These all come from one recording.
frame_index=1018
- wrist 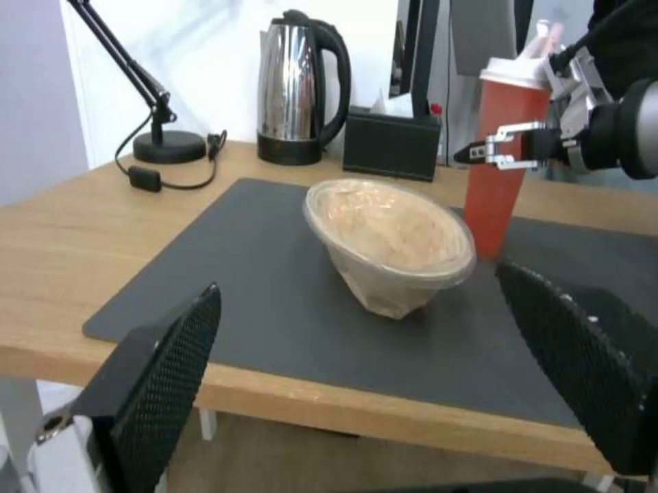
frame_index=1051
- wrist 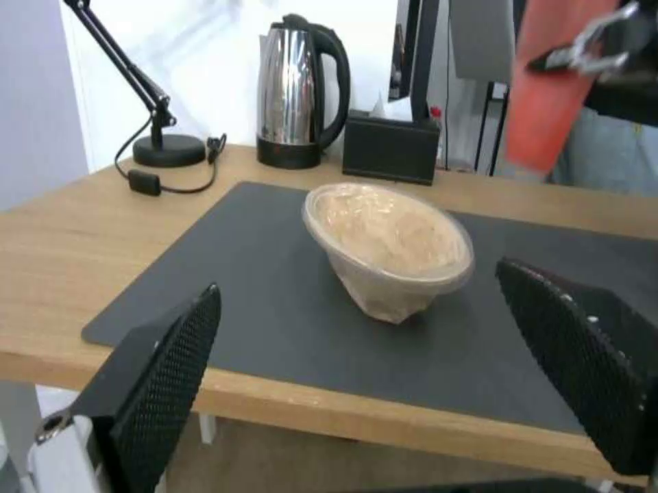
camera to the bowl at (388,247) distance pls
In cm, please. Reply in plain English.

The depth is 39.2 cm.

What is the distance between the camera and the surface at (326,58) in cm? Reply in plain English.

79.5 cm from the camera.

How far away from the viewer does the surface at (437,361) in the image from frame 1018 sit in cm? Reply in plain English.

Estimated at 27.1 cm.

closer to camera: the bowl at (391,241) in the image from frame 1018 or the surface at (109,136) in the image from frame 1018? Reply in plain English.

That would be the bowl at (391,241) in the image from frame 1018.

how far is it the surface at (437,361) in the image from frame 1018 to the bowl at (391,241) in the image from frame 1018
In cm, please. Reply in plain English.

14.5 cm or so.

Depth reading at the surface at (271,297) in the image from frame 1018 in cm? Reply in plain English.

Its depth is about 32.5 cm.

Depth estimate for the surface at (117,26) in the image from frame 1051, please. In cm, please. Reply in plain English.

Estimated at 81.7 cm.

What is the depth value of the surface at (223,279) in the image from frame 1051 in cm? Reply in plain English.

It's 35.1 cm away.

